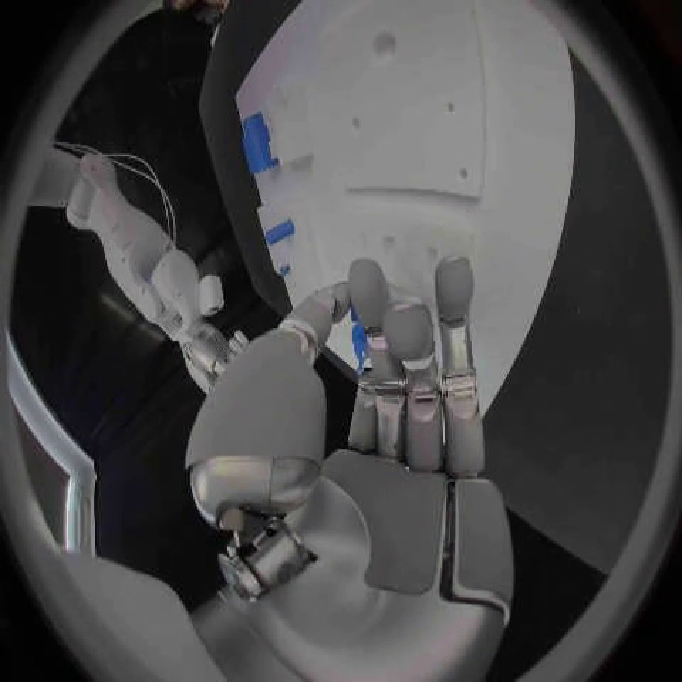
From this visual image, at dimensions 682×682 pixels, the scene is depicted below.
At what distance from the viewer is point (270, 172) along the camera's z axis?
0.227 metres

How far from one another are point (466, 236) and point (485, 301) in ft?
0.132

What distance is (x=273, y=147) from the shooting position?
175 mm

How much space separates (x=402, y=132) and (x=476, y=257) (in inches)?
3.18

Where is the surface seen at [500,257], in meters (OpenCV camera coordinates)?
(0.096, -0.041, 0.093)

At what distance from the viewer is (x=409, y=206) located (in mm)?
124

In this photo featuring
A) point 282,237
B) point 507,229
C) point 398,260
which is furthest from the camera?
point 282,237

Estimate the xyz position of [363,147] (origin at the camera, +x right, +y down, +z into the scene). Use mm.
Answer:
(13, -117, 117)

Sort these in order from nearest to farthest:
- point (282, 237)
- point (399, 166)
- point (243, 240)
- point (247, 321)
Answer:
point (399, 166) < point (282, 237) < point (243, 240) < point (247, 321)

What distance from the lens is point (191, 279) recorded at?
0.234 metres

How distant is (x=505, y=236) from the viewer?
8.5 cm

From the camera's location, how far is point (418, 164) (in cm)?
9.7

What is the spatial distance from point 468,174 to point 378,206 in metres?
0.077

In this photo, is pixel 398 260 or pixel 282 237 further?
pixel 282 237

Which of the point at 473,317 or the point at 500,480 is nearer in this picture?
the point at 473,317

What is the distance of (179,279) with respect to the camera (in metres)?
0.212

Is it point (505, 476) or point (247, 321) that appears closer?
point (505, 476)

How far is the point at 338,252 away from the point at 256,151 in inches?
5.84

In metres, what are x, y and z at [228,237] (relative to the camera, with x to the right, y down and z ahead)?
(-0.615, -0.433, 0.849)

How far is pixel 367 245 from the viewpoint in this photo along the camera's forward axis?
165mm

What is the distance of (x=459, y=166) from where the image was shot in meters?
0.081

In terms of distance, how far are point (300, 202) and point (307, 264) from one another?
0.225ft

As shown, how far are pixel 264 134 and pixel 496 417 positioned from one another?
0.355 m
